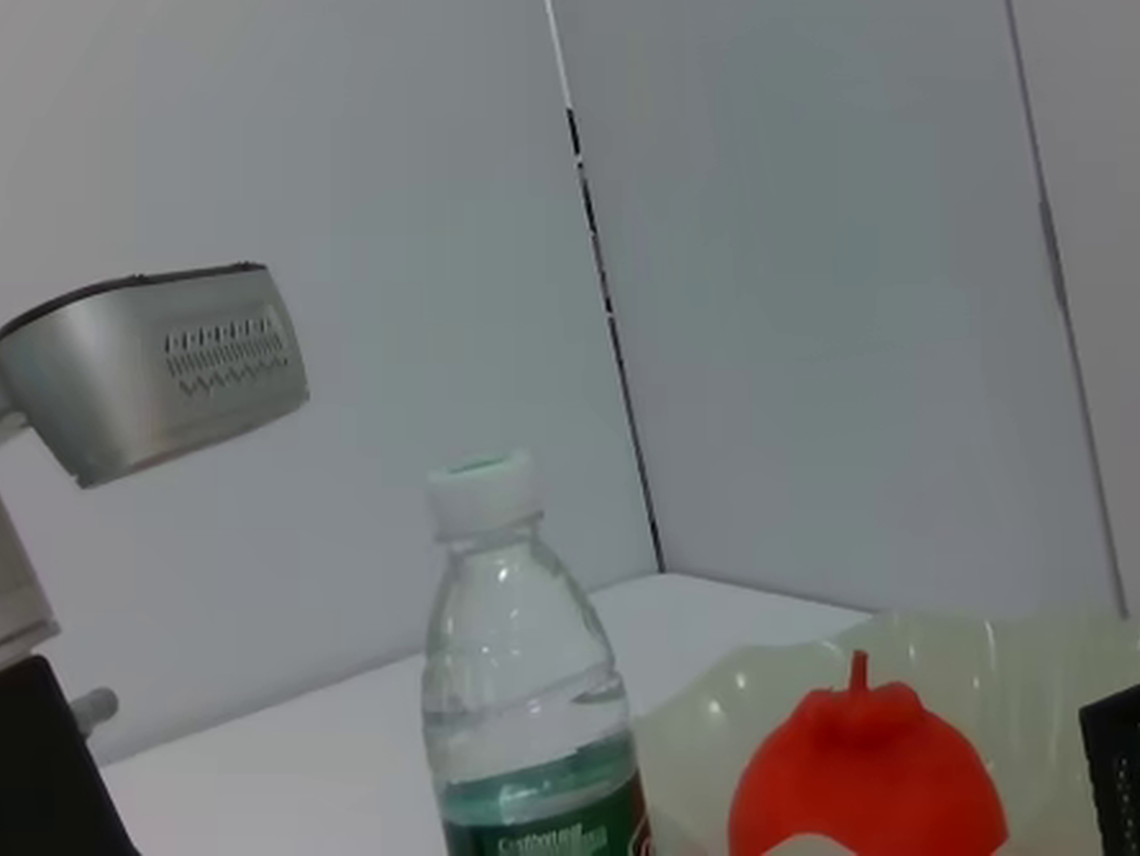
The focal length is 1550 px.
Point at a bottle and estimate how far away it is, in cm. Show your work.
Pixel: (529, 716)
Edges: (425, 677), (610, 649)
Span in pixels = sqrt((610 - 425)^2 + (677 - 649)^2) = 187 px
True span: about 5.3 cm
Distance from the camera = focal length * true span / span in pixels = 1550 * 5.3 / 187 = 43.9 cm
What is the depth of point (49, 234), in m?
0.857
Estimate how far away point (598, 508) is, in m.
1.011
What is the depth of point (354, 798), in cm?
71.4
